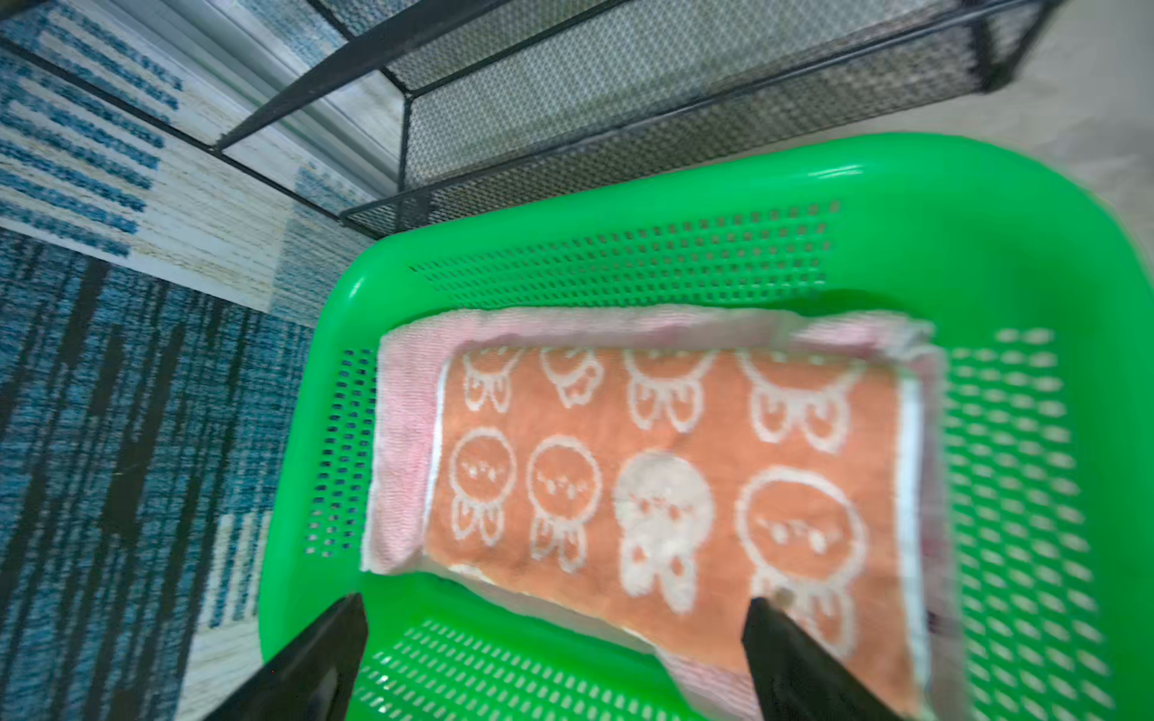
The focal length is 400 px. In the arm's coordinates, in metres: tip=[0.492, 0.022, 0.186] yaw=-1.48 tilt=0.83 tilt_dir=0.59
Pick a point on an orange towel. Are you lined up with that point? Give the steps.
Orange towel: at (651, 486)
Spot straight below the gripper: (667, 510)
Offset right in the picture ≈ -0.007 m
Offset up in the picture ≈ 0.011 m
Picture right, in the arm's axes = (cos(yaw), sin(yaw)) = (cos(-1.48), sin(-1.48)) = (0.091, -0.996)
Picture up, in the arm's axes = (-sin(yaw), cos(yaw)) = (0.996, 0.091)
Move = offset right × picture right + offset up × picture up = -0.007 × (0.091, -0.996) + 0.011 × (0.996, 0.091) = (0.010, 0.008) m
Target = tip + move = (0.492, 0.022) + (0.010, 0.008) = (0.502, 0.030) m
Length of the move = √(0.010² + 0.008²) = 0.013 m
Lined up (within 0.02 m)? 0.013 < 0.02, so yes
